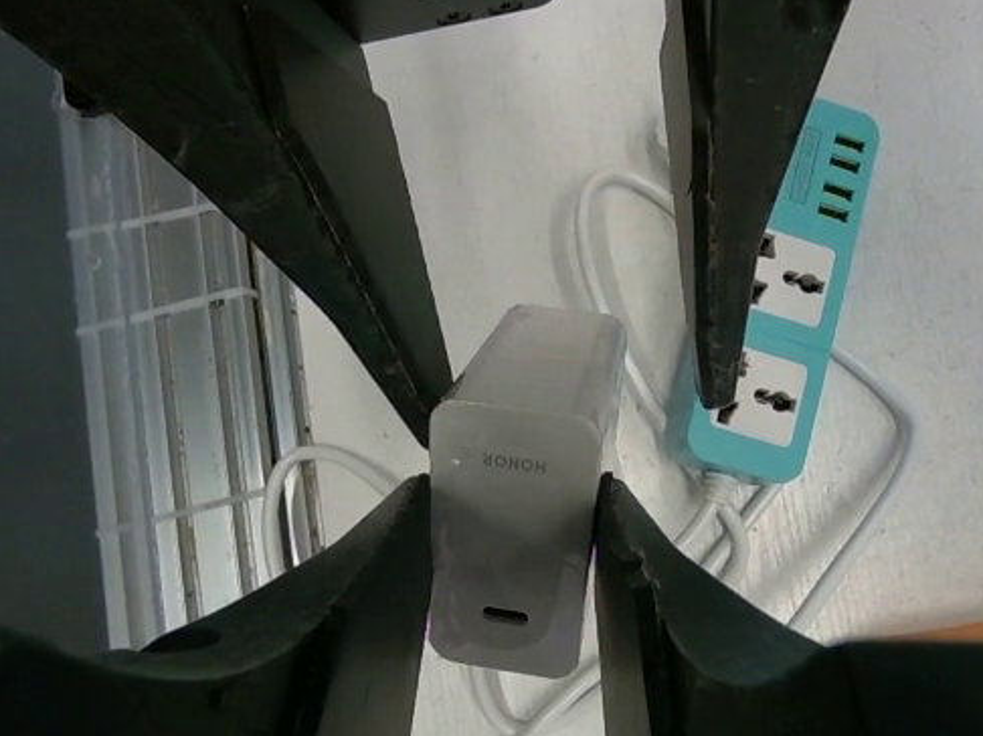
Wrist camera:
1. Suppose a depth sensor's output is colored so far things are bright and near things are dark. Which of the teal power strip or the adapter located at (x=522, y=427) shows up darker?
[A] the adapter
[B] the teal power strip
A
2. If a fog effect that thickens with distance were added to this image, which of the adapter or the teal power strip would look more washed out?
[A] the teal power strip
[B] the adapter
A
3. If the teal power strip drifted to the left in the image, would it gain clearance from the adapter?
[A] yes
[B] no
B
4. To bring the adapter into the middle of the view after focusing on the teal power strip, should I tell the operator to pan right or left?
[A] left
[B] right
A
